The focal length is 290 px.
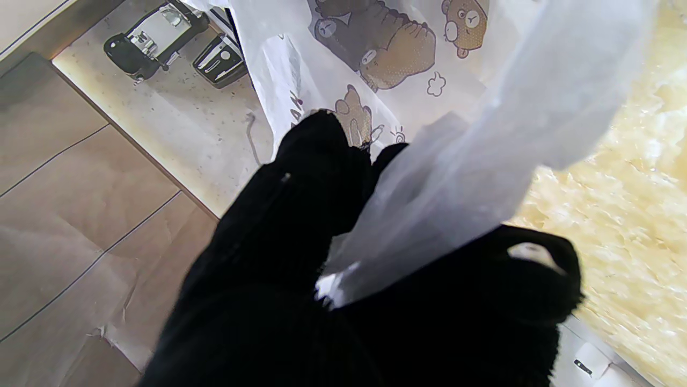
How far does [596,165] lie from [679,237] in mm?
101

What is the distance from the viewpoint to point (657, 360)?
435mm

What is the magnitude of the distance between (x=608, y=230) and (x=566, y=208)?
4.5 cm

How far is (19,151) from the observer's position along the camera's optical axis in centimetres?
54.6

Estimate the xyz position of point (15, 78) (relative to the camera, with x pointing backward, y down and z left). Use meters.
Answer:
(-0.590, -0.246, 0.672)

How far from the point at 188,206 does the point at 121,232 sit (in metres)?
0.12

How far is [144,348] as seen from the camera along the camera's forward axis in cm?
44.5

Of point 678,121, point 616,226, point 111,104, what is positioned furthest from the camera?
point 111,104

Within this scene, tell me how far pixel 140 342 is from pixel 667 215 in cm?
66.7

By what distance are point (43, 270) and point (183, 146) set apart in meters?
0.30

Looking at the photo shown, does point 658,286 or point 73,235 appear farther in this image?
point 73,235

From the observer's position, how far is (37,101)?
1.917ft

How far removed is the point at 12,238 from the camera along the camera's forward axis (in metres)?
0.48

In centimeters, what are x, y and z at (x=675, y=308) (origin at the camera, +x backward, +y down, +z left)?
(-33.7, 13.1, -39.6)

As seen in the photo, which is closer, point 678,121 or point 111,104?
point 678,121

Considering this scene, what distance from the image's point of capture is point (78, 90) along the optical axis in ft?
1.99

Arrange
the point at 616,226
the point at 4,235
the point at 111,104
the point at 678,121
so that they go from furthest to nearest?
the point at 111,104, the point at 4,235, the point at 616,226, the point at 678,121

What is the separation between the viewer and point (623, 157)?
256 mm

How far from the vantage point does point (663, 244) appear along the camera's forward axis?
288 millimetres

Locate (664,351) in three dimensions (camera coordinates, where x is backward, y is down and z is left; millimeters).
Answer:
(-408, 220, -464)

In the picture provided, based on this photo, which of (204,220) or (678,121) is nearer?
(678,121)

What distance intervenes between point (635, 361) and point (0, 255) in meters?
1.07

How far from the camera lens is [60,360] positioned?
42.6 cm
